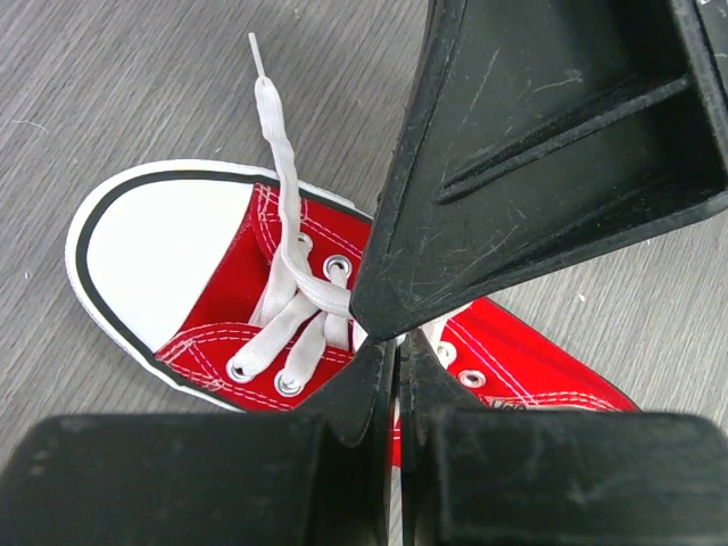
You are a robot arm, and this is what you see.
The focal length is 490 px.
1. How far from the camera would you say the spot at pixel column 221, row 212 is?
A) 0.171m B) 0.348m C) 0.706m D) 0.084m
A
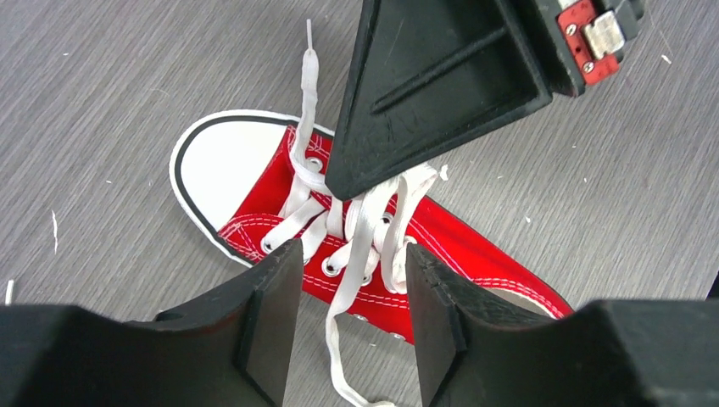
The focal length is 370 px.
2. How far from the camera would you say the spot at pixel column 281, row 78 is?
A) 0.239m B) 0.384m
A
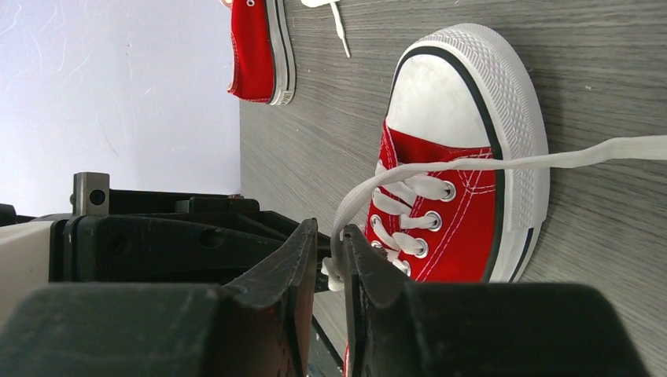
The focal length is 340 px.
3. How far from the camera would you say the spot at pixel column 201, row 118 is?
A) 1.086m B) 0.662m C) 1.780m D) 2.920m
B
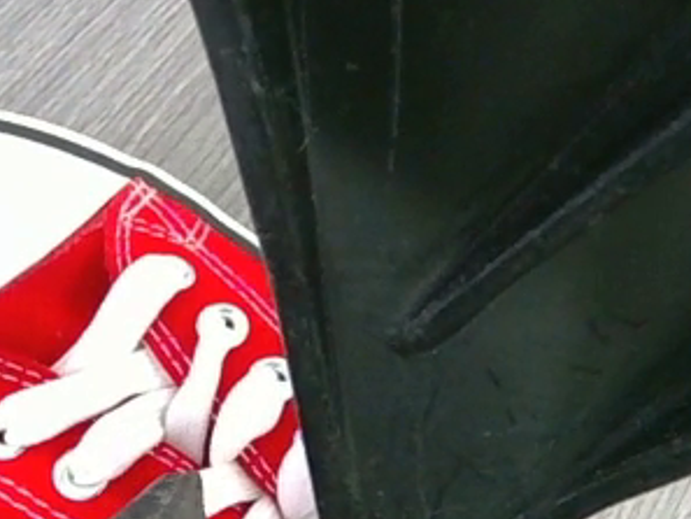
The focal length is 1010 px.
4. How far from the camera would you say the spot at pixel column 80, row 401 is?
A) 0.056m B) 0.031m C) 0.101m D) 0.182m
D
